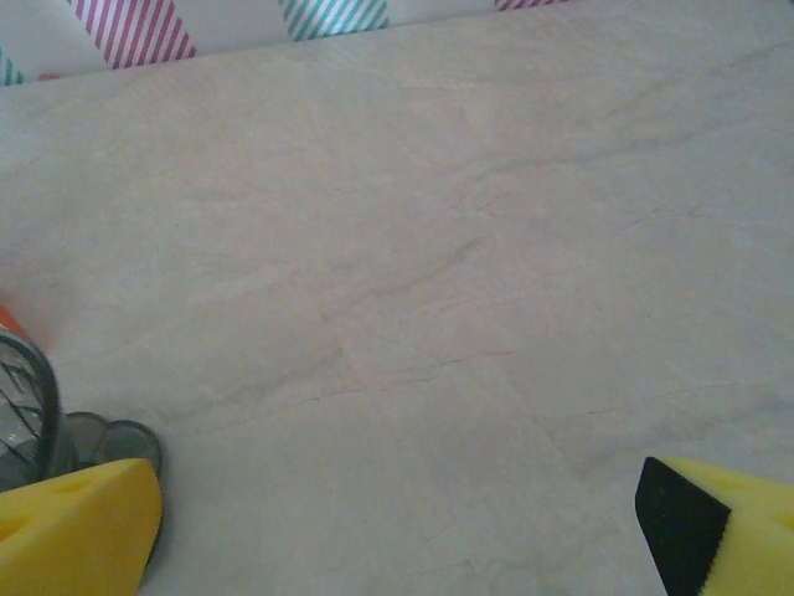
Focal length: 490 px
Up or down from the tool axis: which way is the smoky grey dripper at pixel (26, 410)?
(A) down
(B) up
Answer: (A) down
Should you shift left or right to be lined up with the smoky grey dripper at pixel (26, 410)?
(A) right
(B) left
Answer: (B) left
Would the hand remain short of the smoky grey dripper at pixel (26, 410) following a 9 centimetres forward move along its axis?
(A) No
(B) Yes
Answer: (A) No
